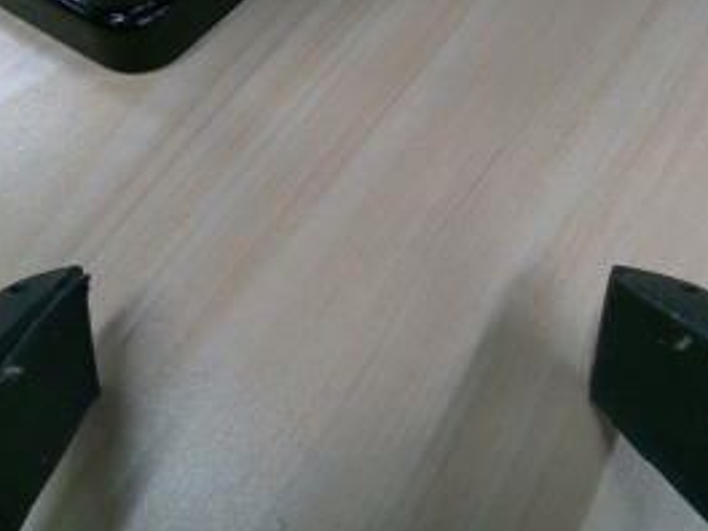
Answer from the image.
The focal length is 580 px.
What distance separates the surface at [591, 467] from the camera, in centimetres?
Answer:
10.1 cm
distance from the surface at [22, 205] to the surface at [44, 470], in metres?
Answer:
0.062 m
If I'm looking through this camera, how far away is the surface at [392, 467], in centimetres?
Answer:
9.7 cm
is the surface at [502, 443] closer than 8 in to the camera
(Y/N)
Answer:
Y
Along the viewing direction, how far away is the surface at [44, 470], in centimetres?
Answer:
7.0 cm
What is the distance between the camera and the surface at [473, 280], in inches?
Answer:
4.5 in
